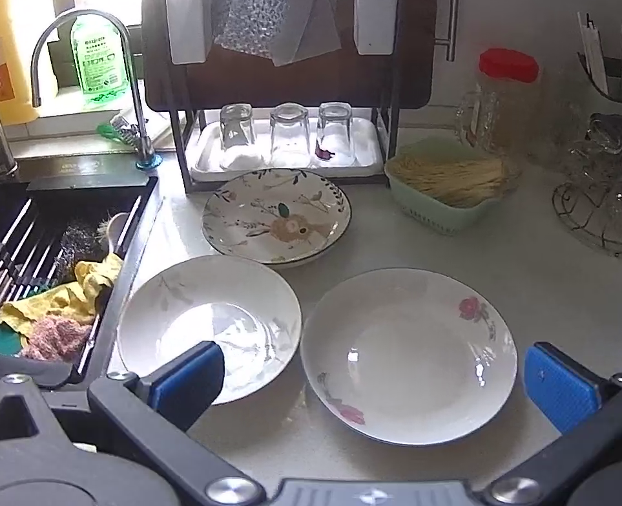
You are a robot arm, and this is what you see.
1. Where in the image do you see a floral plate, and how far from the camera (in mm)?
[277, 217], 619 millimetres
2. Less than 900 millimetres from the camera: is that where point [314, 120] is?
yes
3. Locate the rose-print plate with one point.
[409, 353]
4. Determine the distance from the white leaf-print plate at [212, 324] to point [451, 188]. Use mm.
323 millimetres
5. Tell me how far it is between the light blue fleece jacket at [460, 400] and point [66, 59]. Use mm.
light blue fleece jacket not found
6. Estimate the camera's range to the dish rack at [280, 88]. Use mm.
659 millimetres
